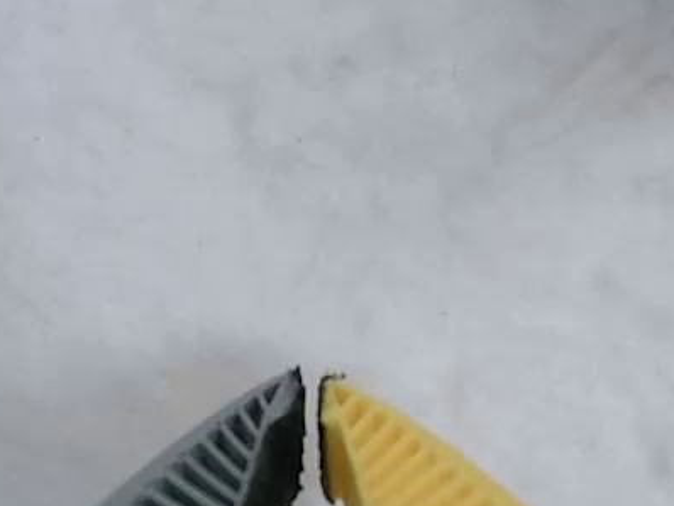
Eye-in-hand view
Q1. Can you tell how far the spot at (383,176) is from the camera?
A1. 14.4 cm.

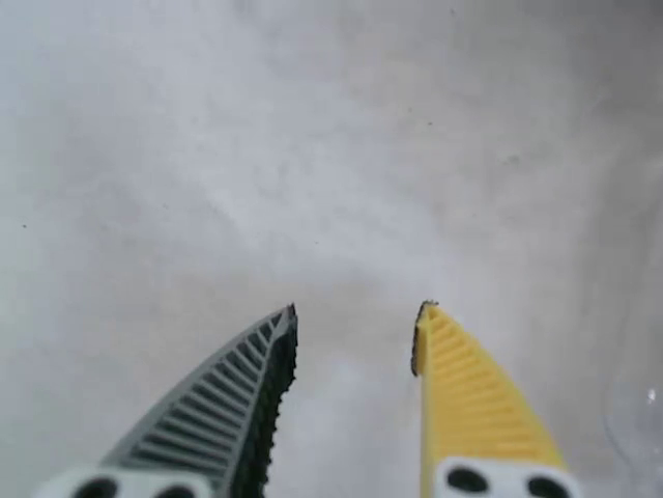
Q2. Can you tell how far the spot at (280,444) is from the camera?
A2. 16.1 cm.

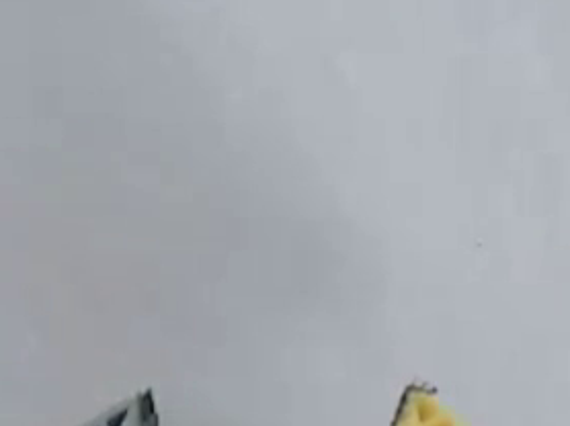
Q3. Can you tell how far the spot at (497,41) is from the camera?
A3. 19.5 cm.

